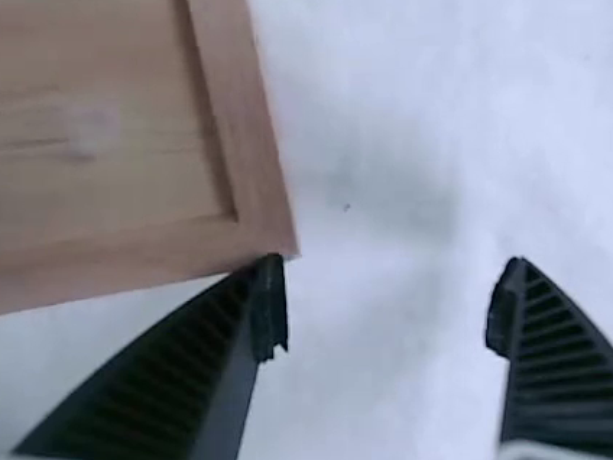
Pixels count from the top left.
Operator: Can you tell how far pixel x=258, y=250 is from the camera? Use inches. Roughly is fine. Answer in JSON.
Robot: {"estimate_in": 6}
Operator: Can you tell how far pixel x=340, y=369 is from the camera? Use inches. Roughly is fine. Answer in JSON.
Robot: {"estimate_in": 6}
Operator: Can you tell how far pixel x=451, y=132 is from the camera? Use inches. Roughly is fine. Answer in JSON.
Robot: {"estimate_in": 5}
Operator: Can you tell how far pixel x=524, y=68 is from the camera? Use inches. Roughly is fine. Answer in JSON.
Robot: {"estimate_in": 5}
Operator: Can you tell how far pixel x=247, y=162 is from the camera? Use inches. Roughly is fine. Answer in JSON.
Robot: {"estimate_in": 5}
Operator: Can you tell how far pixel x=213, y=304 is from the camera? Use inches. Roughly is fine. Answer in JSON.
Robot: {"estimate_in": 5}
